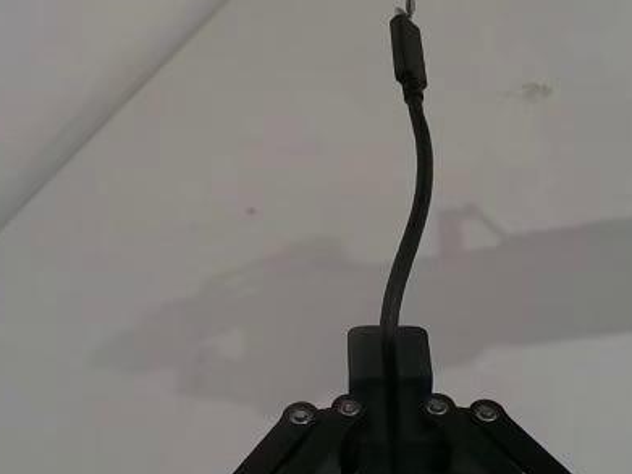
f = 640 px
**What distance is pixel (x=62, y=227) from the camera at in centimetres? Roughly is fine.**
about 46 centimeters

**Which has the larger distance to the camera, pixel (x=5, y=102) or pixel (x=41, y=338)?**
pixel (x=5, y=102)

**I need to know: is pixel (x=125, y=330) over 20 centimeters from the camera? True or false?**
true

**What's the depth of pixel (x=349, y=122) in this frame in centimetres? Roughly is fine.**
about 45 centimeters

